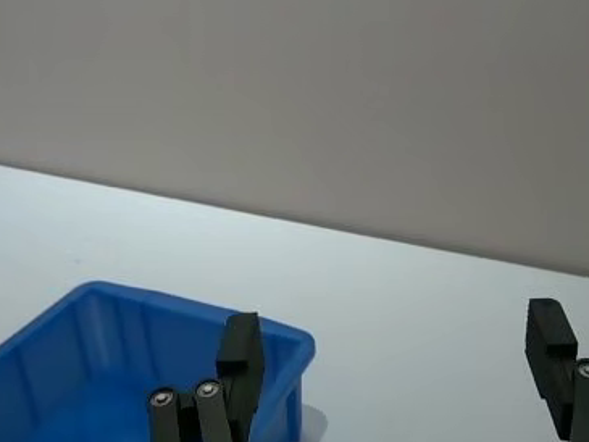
How far is the spot at (128, 292) from where the picture was taken (centimetres)? No need to be exact.
45 cm

how far between the box at (26, 418) and the spot at (183, 176)
Use centimetres. No need to be exact.
33 cm

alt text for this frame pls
A gripper's open black fingers over a white surface, with a blue plastic bin at the lower left.

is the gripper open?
Yes, fingers are spread apart.

the box at (26, 418) or the spot at (334, 310) nearer to camera
the box at (26, 418)

How far apart are the spot at (378, 4) and the spot at (87, 165) in real space, point to point (centimetres)? No need to be exact.
40 cm

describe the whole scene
A blue plastic bin sits on a plain white surface at the lower left, partly cut off by the frame. Two black gripper fingers reach in from the bottom, the left one in front of the bin and the right one over bare surface. A plain greyish-beige wall or panel fills the background.

